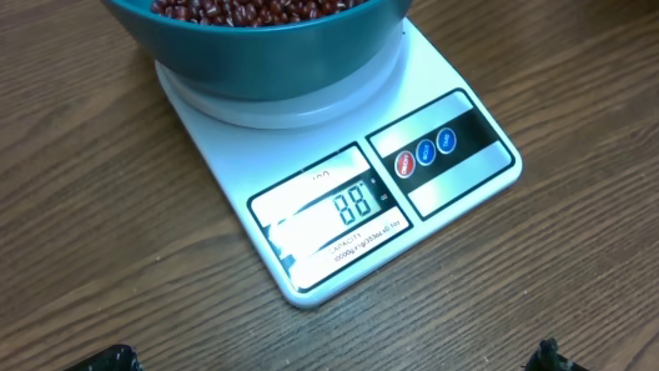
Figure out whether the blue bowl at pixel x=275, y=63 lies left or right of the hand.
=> The answer is left.
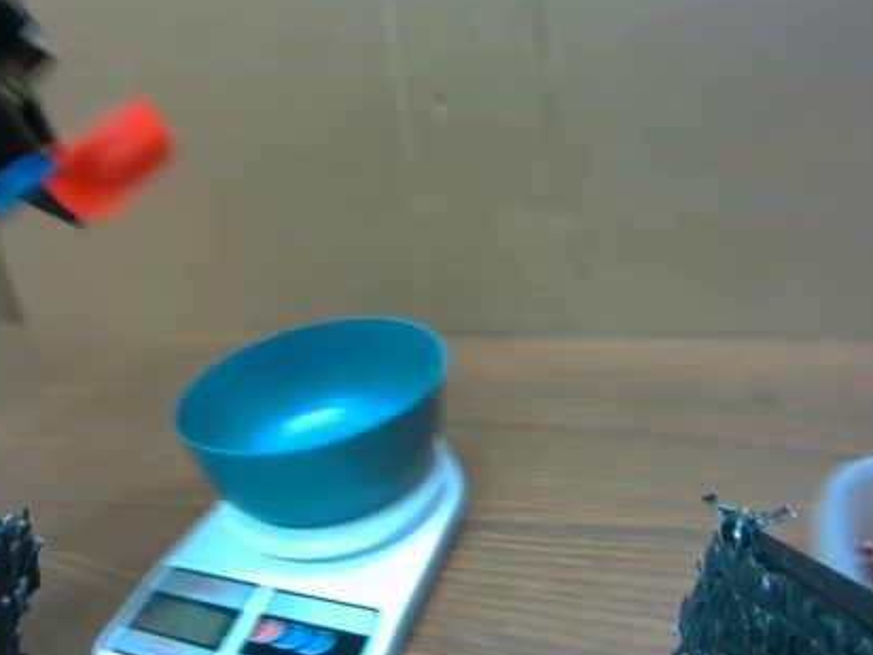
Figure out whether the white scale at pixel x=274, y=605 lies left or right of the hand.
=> The answer is left.
